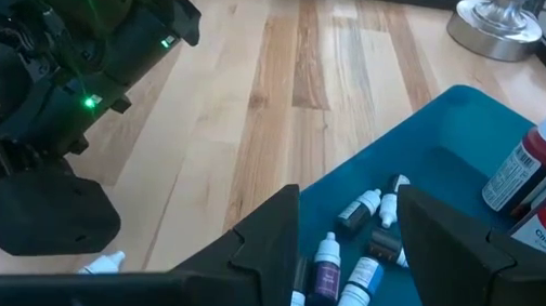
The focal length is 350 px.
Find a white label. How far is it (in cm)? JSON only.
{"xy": [520, 167], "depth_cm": 26.4}
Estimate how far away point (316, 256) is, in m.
0.234
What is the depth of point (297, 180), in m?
0.297
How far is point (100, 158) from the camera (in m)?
0.284
